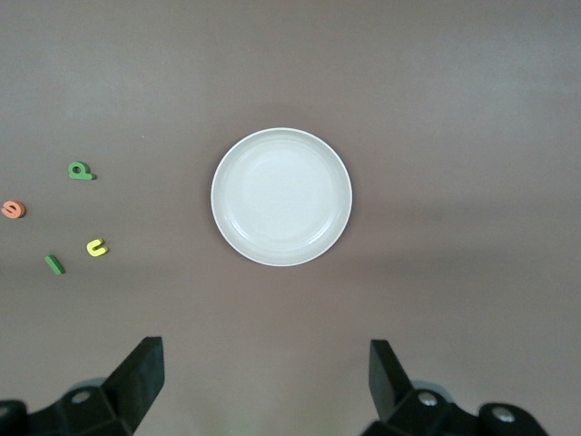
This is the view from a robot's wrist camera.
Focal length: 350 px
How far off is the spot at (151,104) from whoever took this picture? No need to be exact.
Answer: 48 centimetres, roughly.
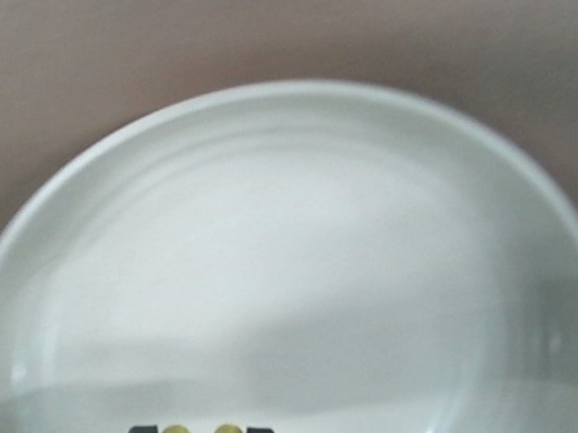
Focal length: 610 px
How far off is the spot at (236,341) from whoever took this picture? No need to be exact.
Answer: 19 centimetres, roughly.
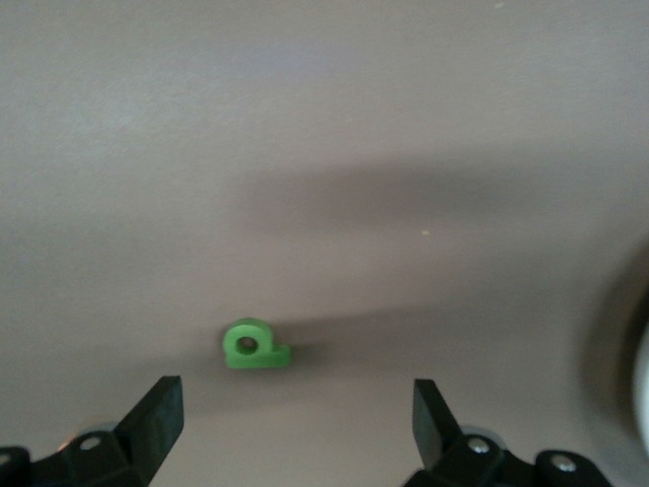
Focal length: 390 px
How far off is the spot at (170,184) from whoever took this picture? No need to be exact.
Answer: 19 centimetres, roughly.
